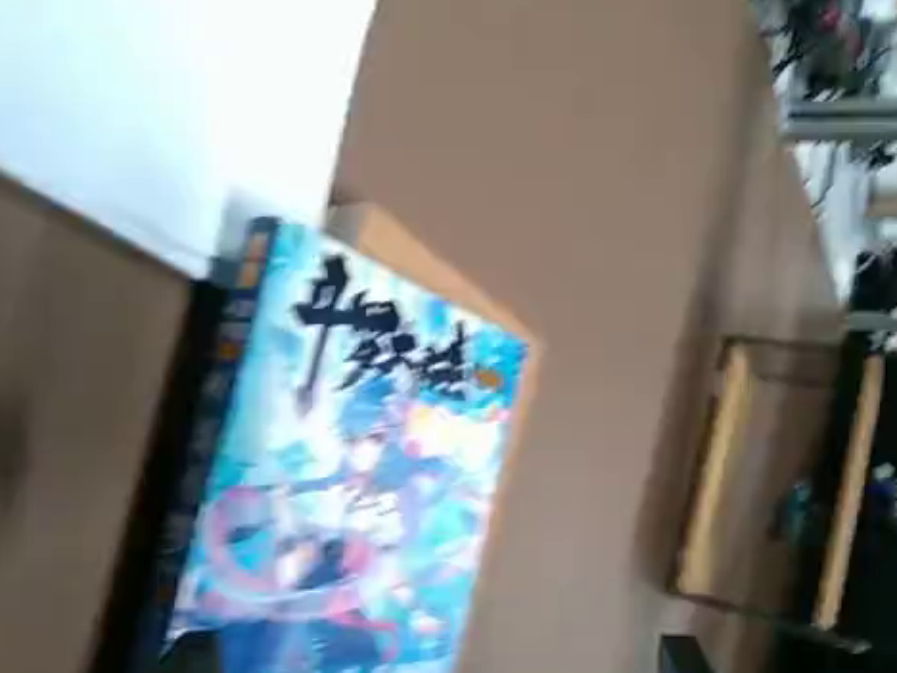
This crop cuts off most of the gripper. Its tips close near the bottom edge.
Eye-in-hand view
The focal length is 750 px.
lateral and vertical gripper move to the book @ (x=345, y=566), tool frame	0.043 metres to the left, 0.022 metres down.
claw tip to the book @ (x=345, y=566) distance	0.119 metres.
